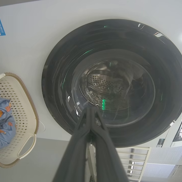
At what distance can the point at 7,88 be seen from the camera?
0.46 m

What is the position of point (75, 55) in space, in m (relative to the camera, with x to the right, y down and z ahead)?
(-0.045, -0.101, 0.358)

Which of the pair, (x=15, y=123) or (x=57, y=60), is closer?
(x=57, y=60)

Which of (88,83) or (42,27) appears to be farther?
(88,83)

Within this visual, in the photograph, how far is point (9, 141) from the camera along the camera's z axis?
0.44m

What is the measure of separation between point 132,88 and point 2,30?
0.46m

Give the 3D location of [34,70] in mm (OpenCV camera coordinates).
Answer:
(-189, -70, 427)

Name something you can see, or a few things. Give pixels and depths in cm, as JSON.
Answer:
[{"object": "door", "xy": [172, 83], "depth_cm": 34.2}]

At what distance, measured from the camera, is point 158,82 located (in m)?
0.37

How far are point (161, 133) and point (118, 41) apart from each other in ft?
1.17

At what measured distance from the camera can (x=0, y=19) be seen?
13.62 inches

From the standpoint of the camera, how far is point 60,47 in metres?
0.34

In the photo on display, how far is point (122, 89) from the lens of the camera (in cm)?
46.7

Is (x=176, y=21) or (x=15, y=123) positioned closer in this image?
(x=176, y=21)

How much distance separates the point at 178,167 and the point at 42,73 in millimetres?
2556

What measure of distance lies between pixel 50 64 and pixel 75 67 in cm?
7.4

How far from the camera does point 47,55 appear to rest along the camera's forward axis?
0.39 m

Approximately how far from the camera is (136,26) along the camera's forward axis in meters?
0.29
